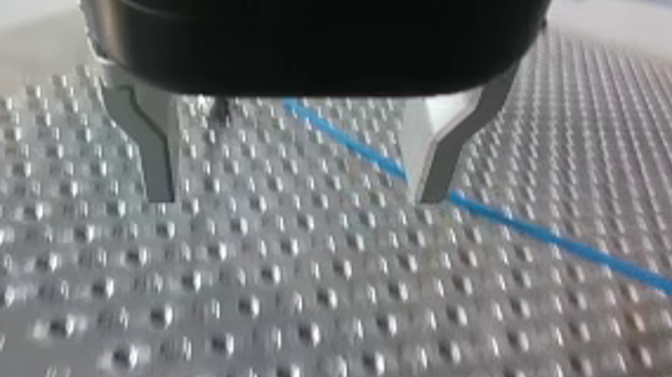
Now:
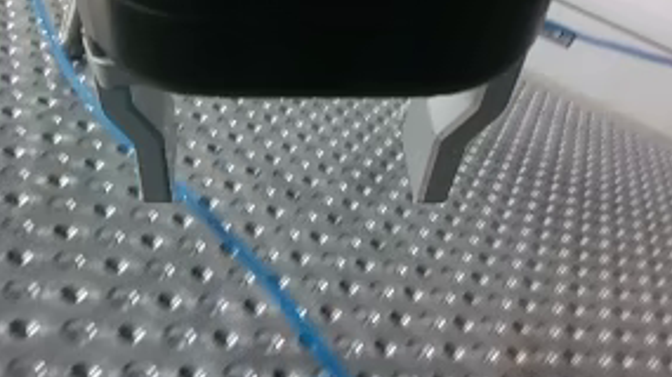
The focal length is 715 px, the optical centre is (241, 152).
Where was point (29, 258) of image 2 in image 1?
[319, 319]
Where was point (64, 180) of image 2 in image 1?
[294, 236]
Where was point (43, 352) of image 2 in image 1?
out of view
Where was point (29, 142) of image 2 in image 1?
[245, 206]
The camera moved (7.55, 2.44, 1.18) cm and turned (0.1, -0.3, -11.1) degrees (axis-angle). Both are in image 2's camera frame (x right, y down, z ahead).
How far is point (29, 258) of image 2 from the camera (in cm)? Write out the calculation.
In image 1: (319, 319)
Lens distortion: small
Corrected for the turn = (319, 319) rotated by (-0.1, 0.3, 11.1) degrees = (289, 333)
Disparity in x = 289 - 29 = 260 px
Pixels from centre = 289 - 241 = 48 px
Depth = (focal length * move right - pixels from centre * move ahead) / disparity = (715 * 7.55 - 48 * 1.18) / 260 = (5398.25 - 56.64) / 260 = 5341.61 / 260 = 20.5 cm
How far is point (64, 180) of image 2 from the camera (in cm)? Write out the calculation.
In image 1: (294, 236)
Lens distortion: small
Corrected for the turn = (294, 236) rotated by (-0.1, 0.3, 11.1) degrees = (280, 246)
Disparity in x = 280 - 64 = 216 px
Pixels from centre = 280 - 241 = 39 px
Depth = (focal length * move right - pixels from centre * move ahead) / disparity = (715 * 7.55 - 39 * 1.18) / 216 = (5398.25 - 46.02) / 216 = 5352.23 / 216 = 24.8 cm
